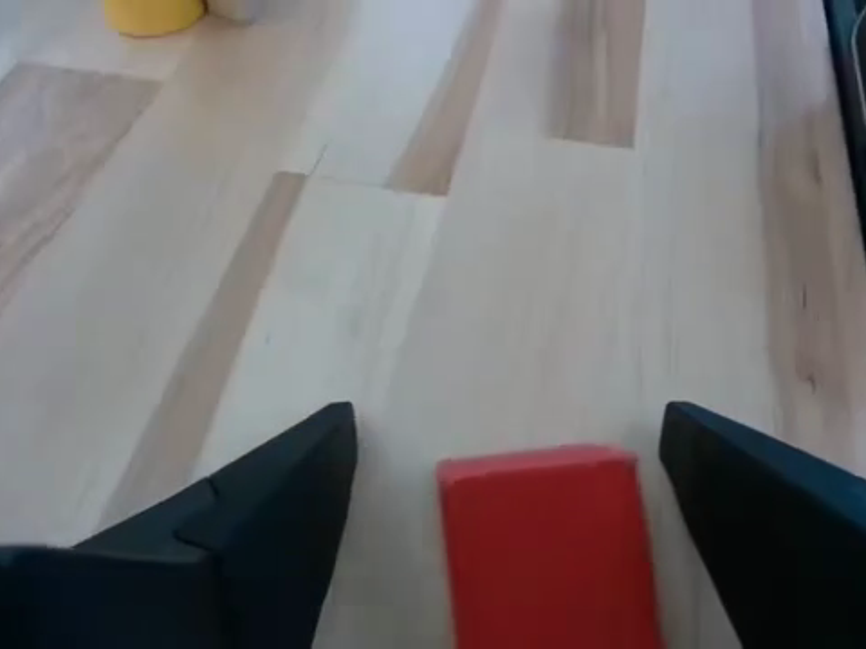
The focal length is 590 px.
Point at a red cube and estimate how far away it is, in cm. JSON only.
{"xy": [549, 541], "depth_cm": 8.5}
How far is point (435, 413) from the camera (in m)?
0.10
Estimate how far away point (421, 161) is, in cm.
12.7
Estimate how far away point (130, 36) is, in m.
0.15
